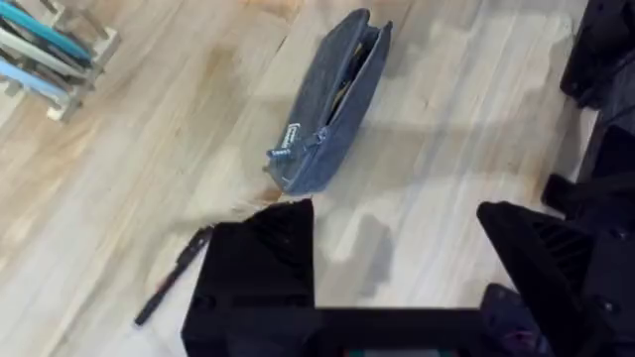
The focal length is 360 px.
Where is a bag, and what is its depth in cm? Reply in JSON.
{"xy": [340, 82], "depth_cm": 38.1}
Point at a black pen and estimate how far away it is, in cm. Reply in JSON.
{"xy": [189, 252], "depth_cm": 40.8}
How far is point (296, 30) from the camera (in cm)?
48.2
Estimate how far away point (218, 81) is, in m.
0.455
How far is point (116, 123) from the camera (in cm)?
42.9
